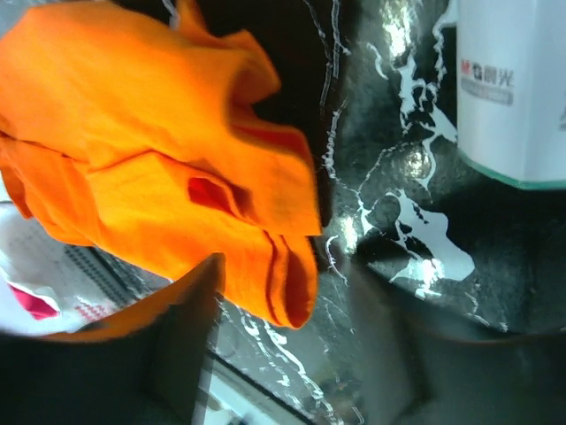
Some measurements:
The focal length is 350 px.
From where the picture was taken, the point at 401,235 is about 12.4 cm away.
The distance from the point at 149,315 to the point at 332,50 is 8.3 cm.
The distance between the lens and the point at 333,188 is 13.0 cm.
